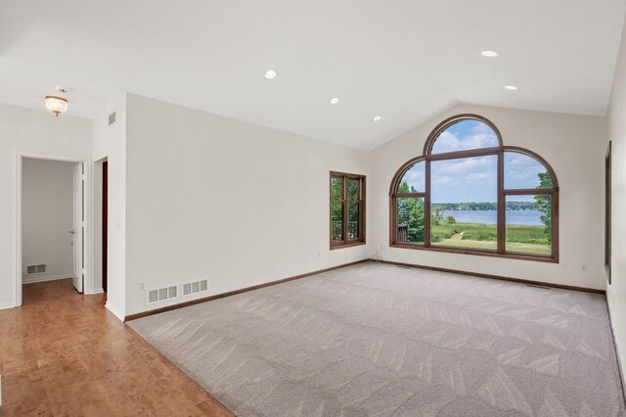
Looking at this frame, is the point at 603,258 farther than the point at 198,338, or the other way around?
the point at 603,258

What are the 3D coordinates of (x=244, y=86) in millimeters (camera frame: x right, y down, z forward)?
(-894, -1579, 4270)

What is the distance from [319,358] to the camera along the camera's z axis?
3.01 meters

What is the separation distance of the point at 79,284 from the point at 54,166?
2.36 meters

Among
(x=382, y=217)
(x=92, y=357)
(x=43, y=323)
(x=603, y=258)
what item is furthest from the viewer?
(x=382, y=217)

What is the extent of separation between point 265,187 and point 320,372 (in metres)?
3.41

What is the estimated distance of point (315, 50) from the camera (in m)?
3.71

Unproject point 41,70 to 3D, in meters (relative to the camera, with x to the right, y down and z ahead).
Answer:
(-2.84, -1.44, 3.45)

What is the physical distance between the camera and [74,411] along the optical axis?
223 cm

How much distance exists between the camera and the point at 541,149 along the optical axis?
5.74m

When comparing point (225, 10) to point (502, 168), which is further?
point (502, 168)

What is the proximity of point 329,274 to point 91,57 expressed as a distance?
4992mm

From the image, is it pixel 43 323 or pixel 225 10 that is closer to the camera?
pixel 225 10

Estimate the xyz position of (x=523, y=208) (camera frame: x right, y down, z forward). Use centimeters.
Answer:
(387, -1, 605)

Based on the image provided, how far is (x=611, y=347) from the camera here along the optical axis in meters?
3.24

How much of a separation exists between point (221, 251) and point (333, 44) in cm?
319

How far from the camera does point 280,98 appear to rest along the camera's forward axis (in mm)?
4762

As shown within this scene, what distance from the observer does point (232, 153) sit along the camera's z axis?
5070mm

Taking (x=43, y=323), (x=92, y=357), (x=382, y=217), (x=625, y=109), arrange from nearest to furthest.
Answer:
(x=625, y=109), (x=92, y=357), (x=43, y=323), (x=382, y=217)

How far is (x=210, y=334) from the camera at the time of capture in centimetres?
354

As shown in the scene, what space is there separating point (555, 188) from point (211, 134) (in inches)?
225

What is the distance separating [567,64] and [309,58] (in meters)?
2.73

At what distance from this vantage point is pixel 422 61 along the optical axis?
4160mm
